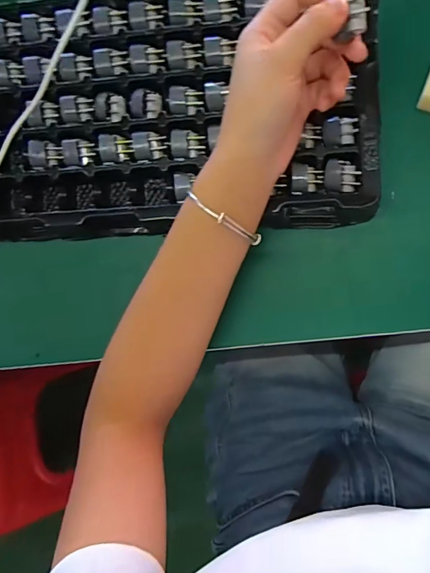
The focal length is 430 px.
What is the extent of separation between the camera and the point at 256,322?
1.213 ft

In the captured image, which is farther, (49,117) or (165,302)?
(49,117)

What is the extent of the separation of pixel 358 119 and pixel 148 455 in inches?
12.32

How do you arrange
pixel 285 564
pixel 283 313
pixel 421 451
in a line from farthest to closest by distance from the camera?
pixel 421 451 → pixel 283 313 → pixel 285 564

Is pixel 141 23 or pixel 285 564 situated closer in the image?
pixel 285 564

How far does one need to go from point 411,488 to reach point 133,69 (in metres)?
0.469

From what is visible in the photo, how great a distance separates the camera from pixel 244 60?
0.938 feet

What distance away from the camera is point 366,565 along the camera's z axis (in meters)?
0.264

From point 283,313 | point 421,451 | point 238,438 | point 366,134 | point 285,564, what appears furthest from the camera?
point 238,438

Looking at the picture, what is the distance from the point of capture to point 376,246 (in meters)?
0.361

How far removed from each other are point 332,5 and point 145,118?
0.180 meters

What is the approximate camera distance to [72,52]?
398mm

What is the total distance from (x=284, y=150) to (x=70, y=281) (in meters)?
0.264

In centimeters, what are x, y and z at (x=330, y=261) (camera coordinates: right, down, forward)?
(10.3, -2.2, 36.8)

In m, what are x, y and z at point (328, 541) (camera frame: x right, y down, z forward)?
(0.079, 0.176, 0.285)

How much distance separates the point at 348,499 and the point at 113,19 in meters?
0.492

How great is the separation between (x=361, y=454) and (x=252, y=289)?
0.224 m

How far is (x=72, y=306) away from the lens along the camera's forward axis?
0.460 m

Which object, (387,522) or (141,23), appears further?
(141,23)

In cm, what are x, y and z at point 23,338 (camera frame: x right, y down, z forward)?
(-18.1, 5.0, 43.9)

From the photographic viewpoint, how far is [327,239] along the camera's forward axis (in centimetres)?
36.3

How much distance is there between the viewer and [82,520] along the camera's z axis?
12.30 inches

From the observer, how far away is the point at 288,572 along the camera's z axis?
10.54 inches
